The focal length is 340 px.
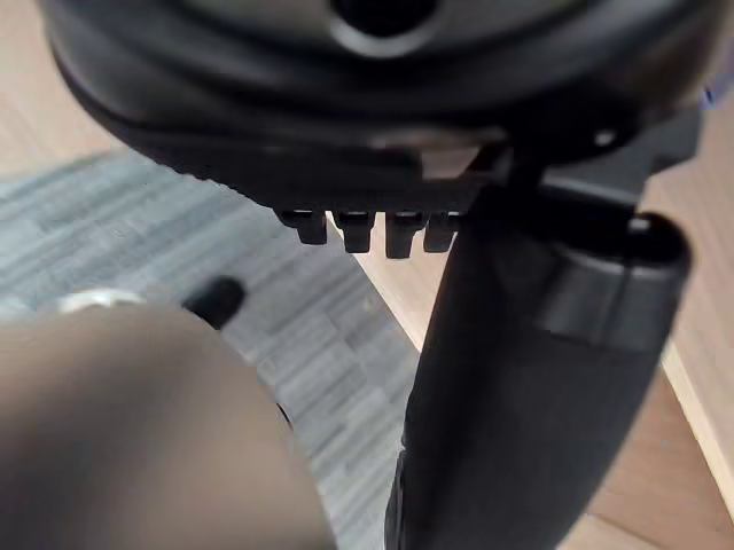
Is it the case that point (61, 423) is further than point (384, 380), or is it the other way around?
point (384, 380)

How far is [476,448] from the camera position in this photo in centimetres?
5.5

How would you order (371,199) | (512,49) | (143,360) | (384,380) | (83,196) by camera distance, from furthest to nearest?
(384,380), (83,196), (143,360), (371,199), (512,49)

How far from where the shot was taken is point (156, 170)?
51.4cm

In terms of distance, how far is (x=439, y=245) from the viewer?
124mm

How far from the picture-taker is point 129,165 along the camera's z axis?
0.500 m

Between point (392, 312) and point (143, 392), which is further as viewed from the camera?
point (392, 312)

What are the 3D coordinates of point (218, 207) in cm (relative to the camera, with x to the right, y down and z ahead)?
(-26.1, -13.4, 54.8)

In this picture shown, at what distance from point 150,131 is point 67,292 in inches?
22.65

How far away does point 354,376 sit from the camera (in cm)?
63.1

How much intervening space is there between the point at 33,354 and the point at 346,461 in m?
0.607

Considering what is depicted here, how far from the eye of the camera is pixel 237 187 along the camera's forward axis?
2.60 inches

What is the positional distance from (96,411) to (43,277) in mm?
544

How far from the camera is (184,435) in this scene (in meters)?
0.082

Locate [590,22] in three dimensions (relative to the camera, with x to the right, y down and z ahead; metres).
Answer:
(0.024, -0.031, 0.039)

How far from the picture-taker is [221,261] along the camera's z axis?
1.792 feet

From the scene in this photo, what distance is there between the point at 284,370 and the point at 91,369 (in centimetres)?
51.7

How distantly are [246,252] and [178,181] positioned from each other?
0.143 metres

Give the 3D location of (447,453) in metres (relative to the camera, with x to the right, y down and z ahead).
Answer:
(0.012, 0.028, 0.058)

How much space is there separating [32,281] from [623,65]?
25.21 inches

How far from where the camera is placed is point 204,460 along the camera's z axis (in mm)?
80

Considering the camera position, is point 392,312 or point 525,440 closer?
point 525,440

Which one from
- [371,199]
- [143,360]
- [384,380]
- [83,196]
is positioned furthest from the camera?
[384,380]
